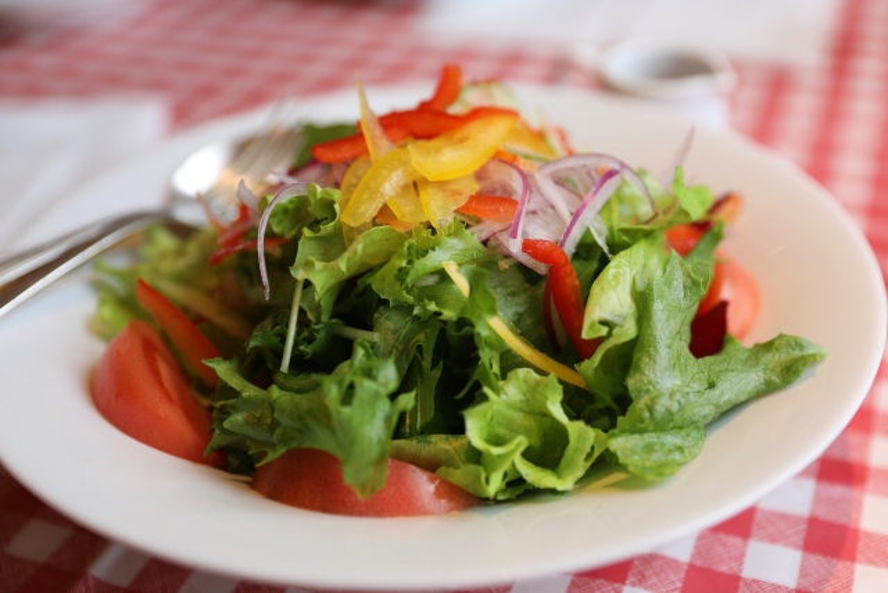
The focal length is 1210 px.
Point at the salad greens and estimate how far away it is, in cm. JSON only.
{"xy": [450, 343], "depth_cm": 33.7}
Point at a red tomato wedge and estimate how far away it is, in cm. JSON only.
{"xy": [339, 499], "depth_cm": 30.1}
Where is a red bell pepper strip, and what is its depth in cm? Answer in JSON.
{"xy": [403, 131], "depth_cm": 36.8}
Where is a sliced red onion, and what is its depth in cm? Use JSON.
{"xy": [264, 222], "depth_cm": 34.5}
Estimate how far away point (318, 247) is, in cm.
34.3
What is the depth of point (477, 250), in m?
0.34
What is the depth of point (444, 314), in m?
0.33
